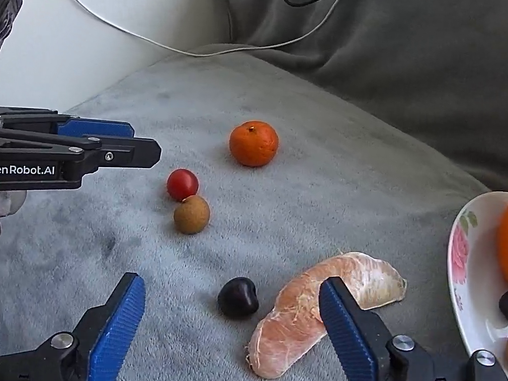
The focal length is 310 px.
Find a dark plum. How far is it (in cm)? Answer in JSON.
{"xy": [237, 296], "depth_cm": 17.4}
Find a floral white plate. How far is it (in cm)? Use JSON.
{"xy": [463, 285], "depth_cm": 15.1}
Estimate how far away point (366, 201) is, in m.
0.226
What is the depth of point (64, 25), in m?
0.299
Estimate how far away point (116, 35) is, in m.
0.355
